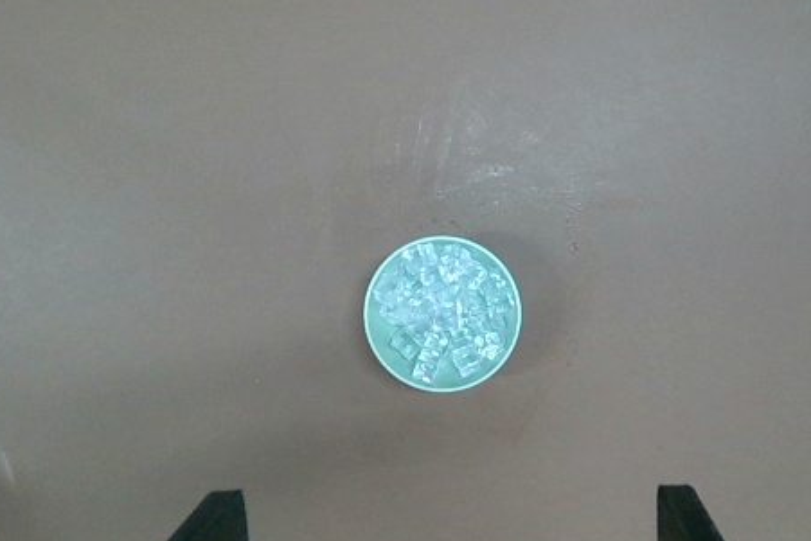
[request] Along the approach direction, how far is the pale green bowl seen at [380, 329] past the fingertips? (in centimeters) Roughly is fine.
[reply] 43 centimeters.
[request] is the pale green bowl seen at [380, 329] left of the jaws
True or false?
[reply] true
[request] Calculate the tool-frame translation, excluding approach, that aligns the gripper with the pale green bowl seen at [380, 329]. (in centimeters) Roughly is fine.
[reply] Left by 9 centimeters, down by 6 centimeters.
